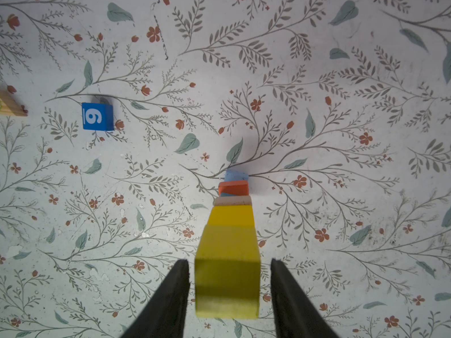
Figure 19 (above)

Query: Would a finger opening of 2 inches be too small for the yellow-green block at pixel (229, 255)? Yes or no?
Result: No
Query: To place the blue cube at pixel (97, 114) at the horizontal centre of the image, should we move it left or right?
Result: right
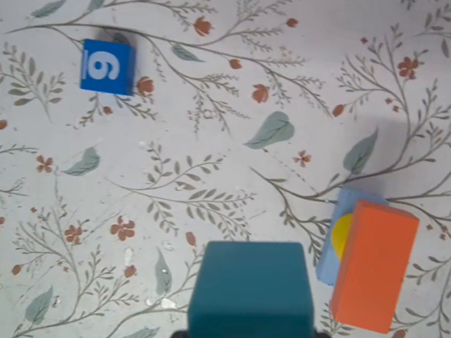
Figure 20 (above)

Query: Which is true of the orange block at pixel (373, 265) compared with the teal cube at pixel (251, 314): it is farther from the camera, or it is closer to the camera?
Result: farther
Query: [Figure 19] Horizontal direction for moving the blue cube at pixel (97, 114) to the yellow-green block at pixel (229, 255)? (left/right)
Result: right
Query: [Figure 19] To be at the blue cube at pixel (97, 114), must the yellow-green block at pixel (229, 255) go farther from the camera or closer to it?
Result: farther
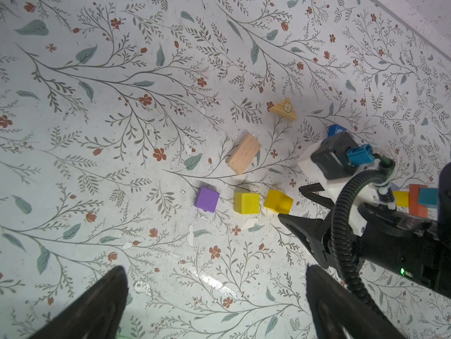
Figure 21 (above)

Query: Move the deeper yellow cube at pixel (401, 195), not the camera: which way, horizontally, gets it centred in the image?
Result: left
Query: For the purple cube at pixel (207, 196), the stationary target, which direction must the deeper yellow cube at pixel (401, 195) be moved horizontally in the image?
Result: left
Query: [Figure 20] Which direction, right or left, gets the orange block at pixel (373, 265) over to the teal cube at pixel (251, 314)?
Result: left
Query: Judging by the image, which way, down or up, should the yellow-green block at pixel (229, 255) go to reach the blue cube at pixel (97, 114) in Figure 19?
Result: up
